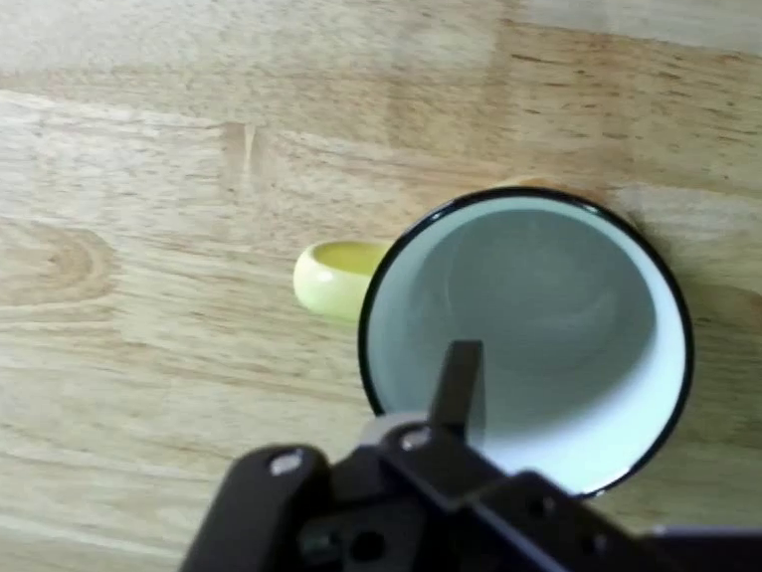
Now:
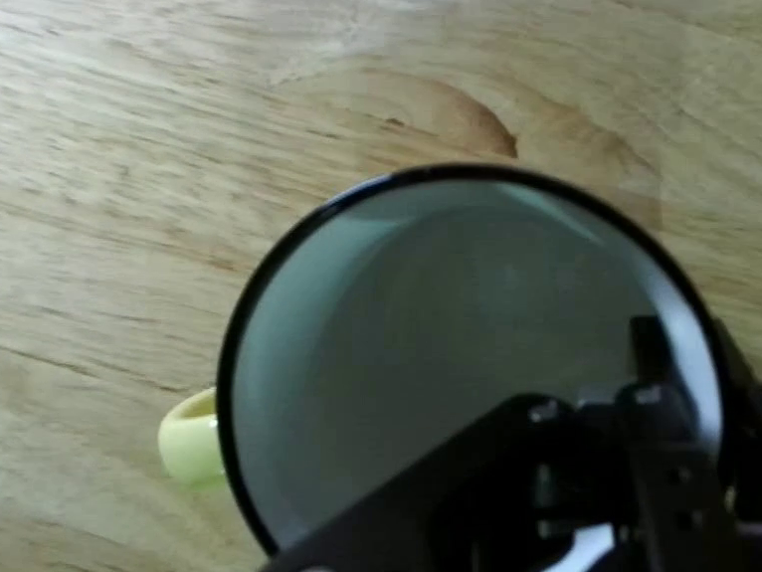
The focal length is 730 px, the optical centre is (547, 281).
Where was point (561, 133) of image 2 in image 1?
out of view
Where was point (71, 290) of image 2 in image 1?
hidden
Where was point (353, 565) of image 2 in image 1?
on the gripper
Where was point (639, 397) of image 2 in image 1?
on the gripper
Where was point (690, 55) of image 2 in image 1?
out of view
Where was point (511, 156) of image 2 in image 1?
out of view
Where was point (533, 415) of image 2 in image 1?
on the gripper
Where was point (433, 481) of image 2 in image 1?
on the gripper
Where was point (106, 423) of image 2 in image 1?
hidden
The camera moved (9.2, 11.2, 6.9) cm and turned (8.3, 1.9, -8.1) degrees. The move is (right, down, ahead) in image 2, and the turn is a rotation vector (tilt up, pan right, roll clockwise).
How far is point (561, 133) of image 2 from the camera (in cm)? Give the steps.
Match in image 1: out of view, so can't triangulate
Depth by eye ≈ 21.5 cm
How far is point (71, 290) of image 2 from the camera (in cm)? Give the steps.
Match in image 1: hidden, so can't triangulate
Depth by eye ≈ 22.9 cm
